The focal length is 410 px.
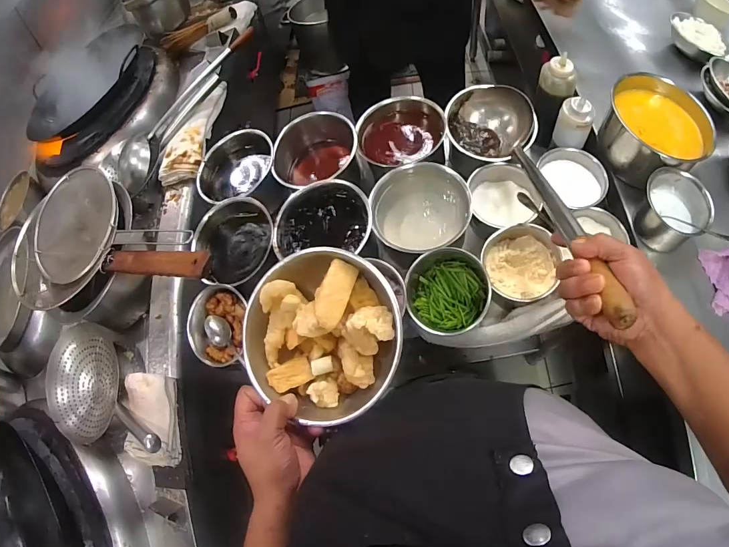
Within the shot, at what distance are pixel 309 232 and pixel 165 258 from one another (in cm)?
23.2

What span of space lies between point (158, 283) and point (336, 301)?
50.8 centimetres

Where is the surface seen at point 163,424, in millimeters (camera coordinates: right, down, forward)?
(-338, 230, 573)

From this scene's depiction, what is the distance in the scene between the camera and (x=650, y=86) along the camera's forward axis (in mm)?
525

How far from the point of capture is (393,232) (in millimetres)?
662

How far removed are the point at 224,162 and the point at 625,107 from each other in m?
0.716

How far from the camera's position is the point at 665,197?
0.513 meters

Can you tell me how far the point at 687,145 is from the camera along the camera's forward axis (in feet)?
1.595

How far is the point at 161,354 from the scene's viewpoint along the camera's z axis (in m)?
0.680

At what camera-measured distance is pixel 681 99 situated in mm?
500

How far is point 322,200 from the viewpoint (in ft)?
2.153

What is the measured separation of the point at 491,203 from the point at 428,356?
23.67 inches

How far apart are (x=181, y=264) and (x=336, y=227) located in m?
0.249

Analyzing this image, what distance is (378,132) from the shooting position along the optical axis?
68.8cm

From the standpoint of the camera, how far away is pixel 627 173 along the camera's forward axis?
560 mm

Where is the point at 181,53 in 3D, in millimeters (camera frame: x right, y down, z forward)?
(-633, -671, 1090)

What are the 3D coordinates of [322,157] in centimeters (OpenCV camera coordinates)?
(-8.5, -21.2, 74.8)
